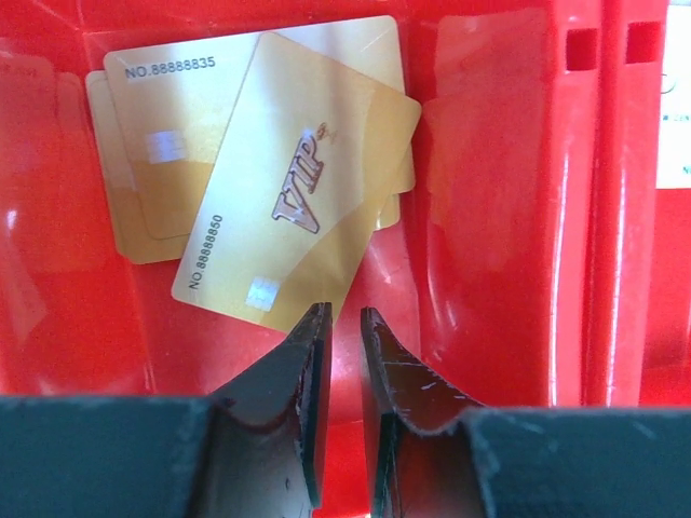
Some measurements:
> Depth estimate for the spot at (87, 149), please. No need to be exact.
Somewhere near 5 inches.
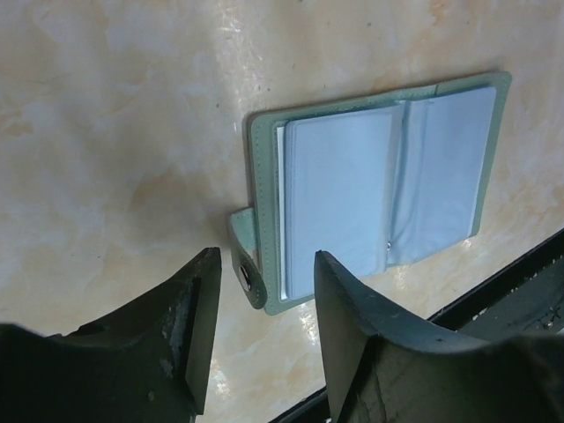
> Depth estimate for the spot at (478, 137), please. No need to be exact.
Somewhere near 9 inches.
